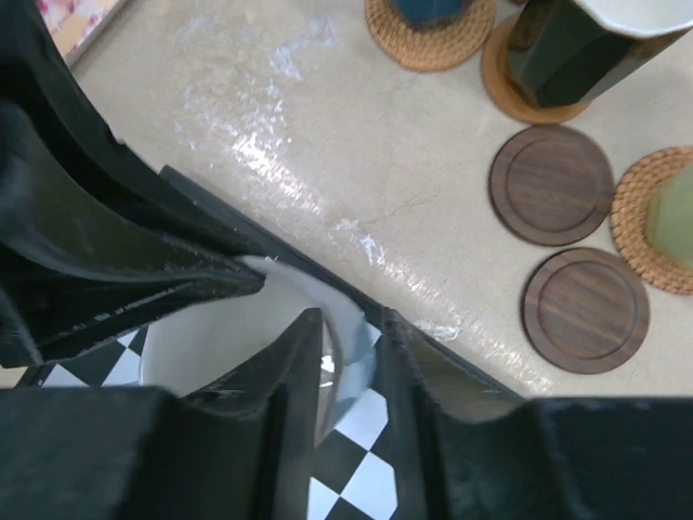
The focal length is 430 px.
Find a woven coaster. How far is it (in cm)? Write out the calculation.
Pixel: (434, 49)
Edges: (371, 35), (487, 35)
Apparent size = 487 - 371 = 116 px
Physical size ≈ 8.7 cm
Depth = focal length * physical size / apparent size = 430 * 8.7 / 116 = 32.2 cm
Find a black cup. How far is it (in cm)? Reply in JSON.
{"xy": [564, 59], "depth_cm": 23.5}
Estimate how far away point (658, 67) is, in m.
0.316
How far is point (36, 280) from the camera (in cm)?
11.1
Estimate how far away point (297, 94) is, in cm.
32.4
